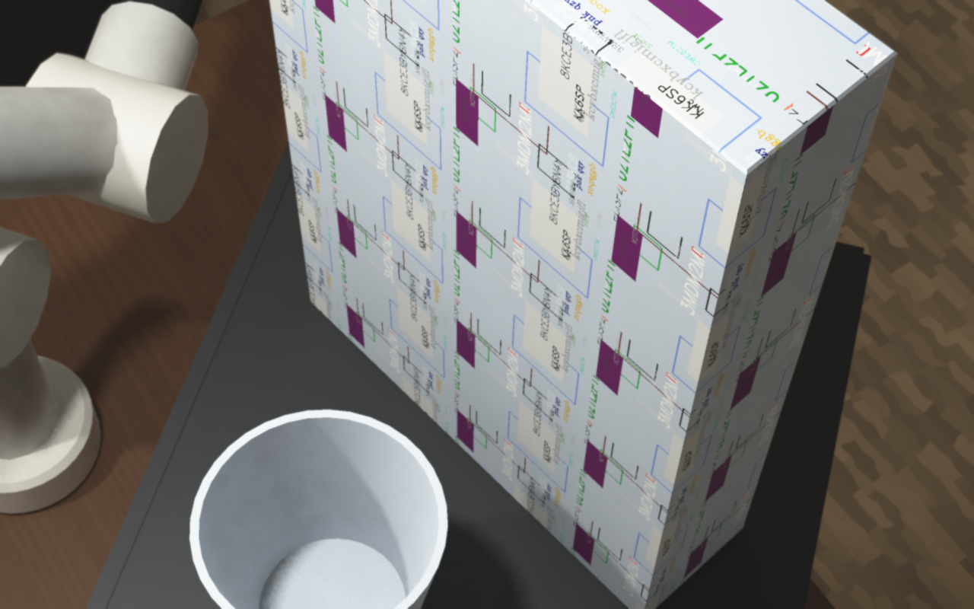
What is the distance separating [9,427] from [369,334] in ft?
1.125

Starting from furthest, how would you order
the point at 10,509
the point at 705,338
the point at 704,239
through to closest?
the point at 10,509 > the point at 705,338 > the point at 704,239

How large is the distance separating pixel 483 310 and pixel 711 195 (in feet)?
0.567

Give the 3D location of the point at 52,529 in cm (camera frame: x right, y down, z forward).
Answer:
(-25.5, 13.2, 100.5)

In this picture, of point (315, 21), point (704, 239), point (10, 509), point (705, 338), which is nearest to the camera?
point (704, 239)

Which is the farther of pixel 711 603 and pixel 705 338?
pixel 711 603

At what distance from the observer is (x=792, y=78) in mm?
436

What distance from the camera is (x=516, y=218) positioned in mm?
534

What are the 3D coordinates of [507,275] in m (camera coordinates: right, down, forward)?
(0.007, -0.009, 0.564)

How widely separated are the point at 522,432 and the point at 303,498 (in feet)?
0.291

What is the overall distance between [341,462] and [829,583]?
51.03 inches

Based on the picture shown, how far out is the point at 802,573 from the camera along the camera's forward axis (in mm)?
674

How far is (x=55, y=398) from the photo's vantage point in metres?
1.012

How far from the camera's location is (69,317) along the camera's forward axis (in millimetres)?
1084

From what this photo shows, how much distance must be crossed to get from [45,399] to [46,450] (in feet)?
0.117

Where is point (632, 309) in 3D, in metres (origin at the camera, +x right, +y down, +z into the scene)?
(0.043, 0.001, 0.510)

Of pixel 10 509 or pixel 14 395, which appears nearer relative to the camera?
pixel 14 395

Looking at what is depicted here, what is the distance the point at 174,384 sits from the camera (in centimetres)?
105.9

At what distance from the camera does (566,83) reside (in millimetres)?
460

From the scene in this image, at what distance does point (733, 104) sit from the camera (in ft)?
1.413

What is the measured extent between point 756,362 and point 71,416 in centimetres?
57.4

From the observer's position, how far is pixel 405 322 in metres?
0.665
